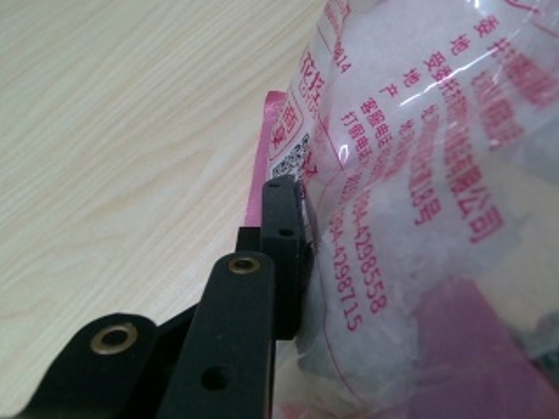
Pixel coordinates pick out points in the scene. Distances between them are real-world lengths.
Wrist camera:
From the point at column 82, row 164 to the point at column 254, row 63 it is 0.11 m.
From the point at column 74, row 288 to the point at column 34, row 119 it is 0.12 m.
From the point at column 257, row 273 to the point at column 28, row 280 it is 0.15 m.
